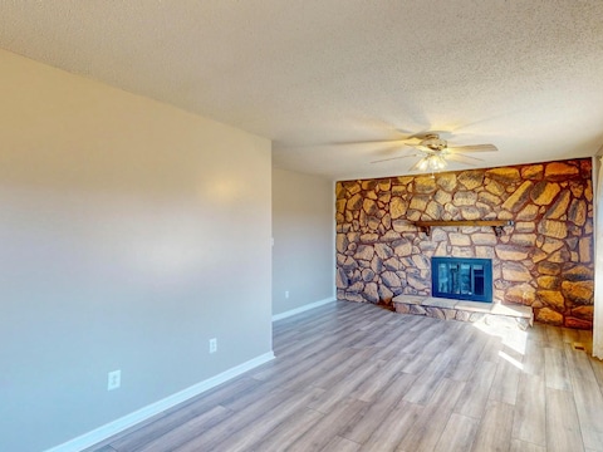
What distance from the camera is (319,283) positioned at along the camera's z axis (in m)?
6.39

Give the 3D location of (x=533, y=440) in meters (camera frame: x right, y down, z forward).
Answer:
(1.54, 1.42, 2.15)

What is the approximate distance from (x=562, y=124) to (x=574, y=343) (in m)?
2.62

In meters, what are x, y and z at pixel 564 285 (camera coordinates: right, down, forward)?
(3.75, 0.85, 4.57)

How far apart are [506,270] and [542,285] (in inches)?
19.7

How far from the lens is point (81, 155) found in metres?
2.42

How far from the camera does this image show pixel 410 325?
484cm

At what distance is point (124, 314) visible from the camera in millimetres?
2629

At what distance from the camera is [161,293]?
2840 mm

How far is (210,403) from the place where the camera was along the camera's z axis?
9.48 ft

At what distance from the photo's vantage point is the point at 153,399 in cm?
278

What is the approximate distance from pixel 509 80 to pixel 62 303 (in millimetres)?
3236

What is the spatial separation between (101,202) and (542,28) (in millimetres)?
2834

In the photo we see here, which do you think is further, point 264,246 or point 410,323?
point 410,323

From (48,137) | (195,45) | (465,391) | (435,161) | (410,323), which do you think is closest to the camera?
(195,45)

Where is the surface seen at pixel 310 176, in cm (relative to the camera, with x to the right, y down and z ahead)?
(20, -90, 625)

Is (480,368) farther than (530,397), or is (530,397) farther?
(480,368)

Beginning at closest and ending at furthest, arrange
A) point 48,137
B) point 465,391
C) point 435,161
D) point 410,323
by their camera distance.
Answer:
point 48,137, point 465,391, point 435,161, point 410,323

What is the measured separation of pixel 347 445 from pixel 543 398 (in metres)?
1.72

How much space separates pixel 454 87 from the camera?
7.60 feet

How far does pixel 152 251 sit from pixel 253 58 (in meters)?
1.63

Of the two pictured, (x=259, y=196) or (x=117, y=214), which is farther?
(x=259, y=196)

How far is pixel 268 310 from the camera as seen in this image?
3803mm
